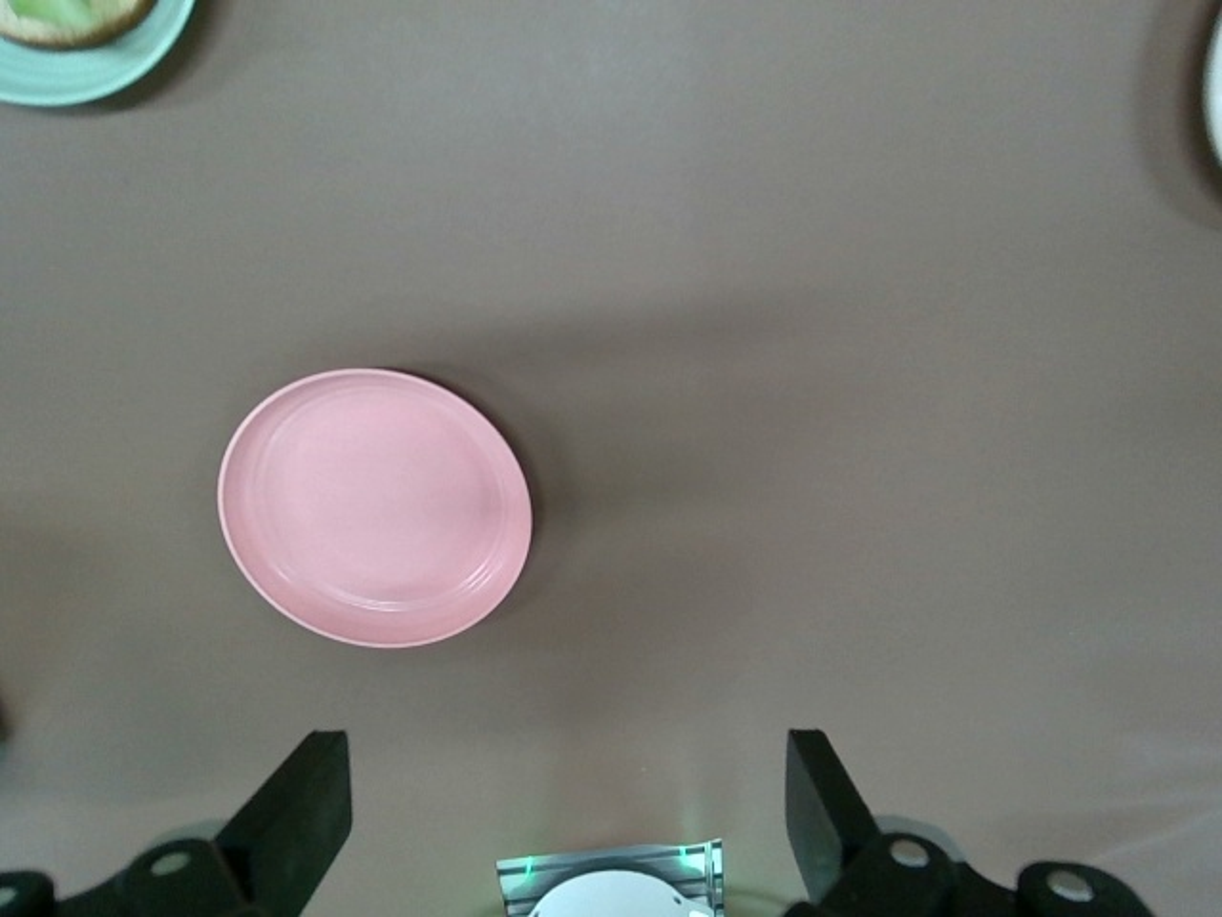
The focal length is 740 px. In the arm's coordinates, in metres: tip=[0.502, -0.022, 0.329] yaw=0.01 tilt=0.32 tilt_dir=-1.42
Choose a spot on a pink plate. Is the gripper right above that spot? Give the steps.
Pink plate: pixel (375, 497)
Where the gripper would land: (575, 360)
Error right in the picture ≈ -0.136 m
Error up in the picture ≈ -0.089 m
Picture right, in the arm's axes = (cos(yaw), sin(yaw)) = (cos(0.01), sin(0.01)) = (1.000, 0.010)
Picture up, in the arm's axes = (-sin(yaw), cos(yaw)) = (-0.010, 1.000)
Move = error right * picture right + error up * picture up = -0.136 * (1.000, 0.010) + (-0.089) * (-0.010, 1.000) = (-0.135, -0.090) m
Target = tip + move = (0.502, -0.022) + (-0.135, -0.090) = (0.367, -0.112) m
Length of the move = sqrt((-0.135)^2 + (-0.090)^2) = 0.162 m
Lined up (within 0.02 m)? 0.162 >= 0.02, so no
